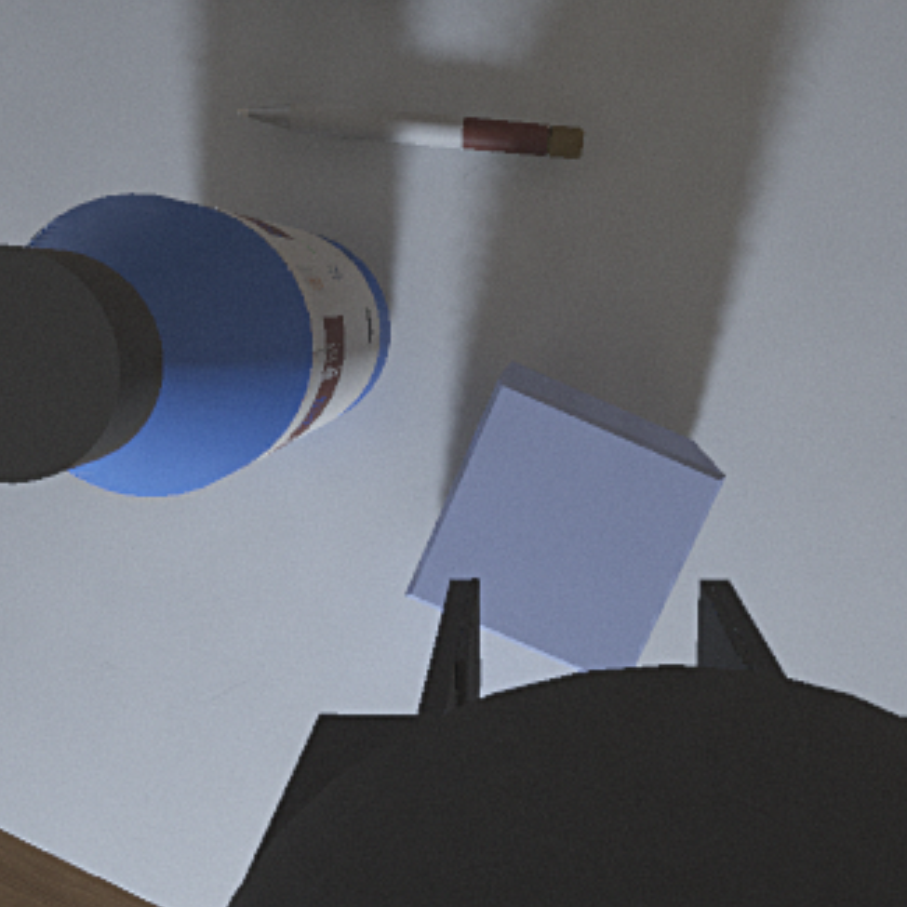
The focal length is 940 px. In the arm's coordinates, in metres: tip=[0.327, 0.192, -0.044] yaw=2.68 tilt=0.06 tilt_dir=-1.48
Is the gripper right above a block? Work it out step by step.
Block: pixel (567, 523)
Going straight down, the gripper lands at: (584, 577)
Offset right in the picture ≈ -0.004 m
Offset up in the picture ≈ 0.012 m
Picture right, in the arm's axes = (cos(yaw), sin(yaw)) = (cos(2.68), sin(2.68)) = (-0.895, 0.445)
Picture up, in the arm's axes = (-sin(yaw), cos(yaw)) = (-0.445, -0.895)
Move = offset right × picture right + offset up × picture up = -0.004 × (-0.895, 0.445) + 0.012 × (-0.445, -0.895) = (-0.002, -0.013) m
New position = tip + move = (0.327, 0.192) + (-0.002, -0.013) = (0.325, 0.179) m
Distance to move = √((-0.002)² + (-0.013)²) = 0.013 m
Lined up (within 0.02 m)? 0.013 < 0.02, so yes
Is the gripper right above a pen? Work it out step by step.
Pen: pixel (422, 129)
Going straight down, the gripper lands at: (584, 577)
Offset right in the picture ≈ -0.040 m
Offset up in the picture ≈ 0.098 m
Picture right, in the arm's axes = (cos(yaw), sin(yaw)) = (cos(2.68), sin(2.68)) = (-0.895, 0.445)
Picture up, in the arm's axes = (-sin(yaw), cos(yaw)) = (-0.445, -0.895)
Move = offset right × picture right + offset up × picture up = -0.040 × (-0.895, 0.445) + 0.098 × (-0.445, -0.895) = (-0.008, -0.106) m
New position = tip + move = (0.327, 0.192) + (-0.008, -0.106) = (0.319, 0.086) m
Distance to move = √((-0.008)² + (-0.106)²) = 0.106 m
Lined up (within 0.02 m)? 0.106 ≥ 0.02, so no
